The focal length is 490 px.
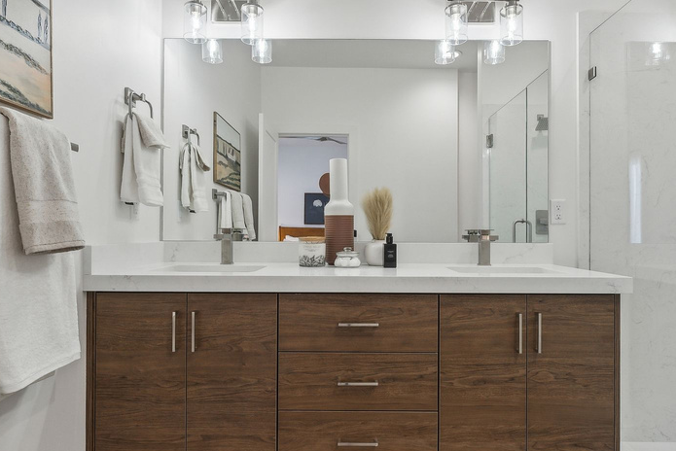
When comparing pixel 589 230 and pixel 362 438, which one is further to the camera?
pixel 589 230

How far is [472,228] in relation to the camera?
85.0 inches

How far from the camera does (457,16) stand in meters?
2.10

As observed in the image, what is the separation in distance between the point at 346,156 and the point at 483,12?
34.9 inches

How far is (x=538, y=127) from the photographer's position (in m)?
2.16

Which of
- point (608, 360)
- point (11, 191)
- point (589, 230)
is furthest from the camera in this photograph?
point (589, 230)

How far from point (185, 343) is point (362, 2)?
1.61 m

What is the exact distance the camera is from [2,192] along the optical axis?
3.68ft

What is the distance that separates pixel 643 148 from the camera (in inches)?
73.5

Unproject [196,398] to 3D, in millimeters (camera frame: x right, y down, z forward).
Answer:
(-440, 539, 1575)

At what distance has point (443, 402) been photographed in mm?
1552

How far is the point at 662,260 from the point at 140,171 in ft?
6.43

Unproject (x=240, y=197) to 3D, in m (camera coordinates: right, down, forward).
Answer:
(-0.43, -0.13, 2.19)

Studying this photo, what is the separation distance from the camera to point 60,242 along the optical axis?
1224 mm

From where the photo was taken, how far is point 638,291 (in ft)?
6.26

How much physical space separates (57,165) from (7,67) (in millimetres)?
265

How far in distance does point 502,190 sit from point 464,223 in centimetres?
22

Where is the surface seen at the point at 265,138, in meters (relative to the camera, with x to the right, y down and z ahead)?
(-0.32, -0.39, 2.19)

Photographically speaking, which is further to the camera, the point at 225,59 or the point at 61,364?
the point at 225,59

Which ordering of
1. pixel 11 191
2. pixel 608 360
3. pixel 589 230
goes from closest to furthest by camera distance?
pixel 11 191 < pixel 608 360 < pixel 589 230

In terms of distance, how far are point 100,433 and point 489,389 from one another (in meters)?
1.23

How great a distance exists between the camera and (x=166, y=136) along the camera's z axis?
85.6 inches
